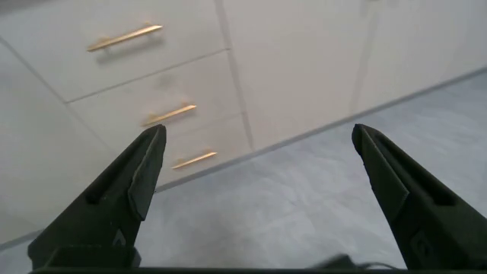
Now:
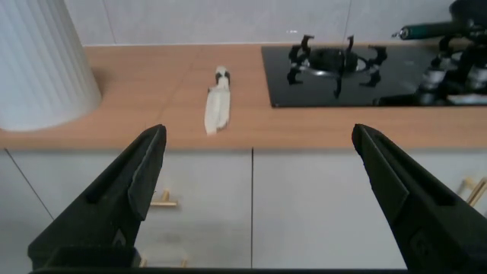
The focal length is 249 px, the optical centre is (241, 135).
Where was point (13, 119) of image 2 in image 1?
out of view
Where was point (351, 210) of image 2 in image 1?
[307, 21]
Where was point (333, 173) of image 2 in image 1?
out of view
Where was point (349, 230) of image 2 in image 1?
[310, 47]
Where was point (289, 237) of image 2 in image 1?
[265, 71]
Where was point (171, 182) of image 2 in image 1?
[151, 27]
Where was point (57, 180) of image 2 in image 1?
[44, 55]
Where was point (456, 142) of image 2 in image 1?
out of view
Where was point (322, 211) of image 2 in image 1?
[284, 29]
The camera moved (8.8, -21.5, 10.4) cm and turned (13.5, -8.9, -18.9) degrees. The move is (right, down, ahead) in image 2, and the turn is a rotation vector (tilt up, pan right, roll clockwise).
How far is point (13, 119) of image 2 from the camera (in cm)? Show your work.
In image 1: out of view, so can't triangulate
Estimated depth ≈ 37.7 cm
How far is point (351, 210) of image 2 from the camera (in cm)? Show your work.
In image 1: (307, 21)
Lens distortion: small
Without the rotation = (307, 21) rotated by (-13.5, 8.9, 18.9) degrees = (369, 113)
Shift in y = 113 - 210 = -97 px
Pixels from centre = 113 - 135 = -22 px
Depth = (focal length · move down - pixels from centre · move ahead) / shift = (249 · (-21.5) - (-22) · 10.4) / (-97) = (-5353.5 - (-228.8)) / (-97) = -5124.7 / (-97) = 52.8 cm
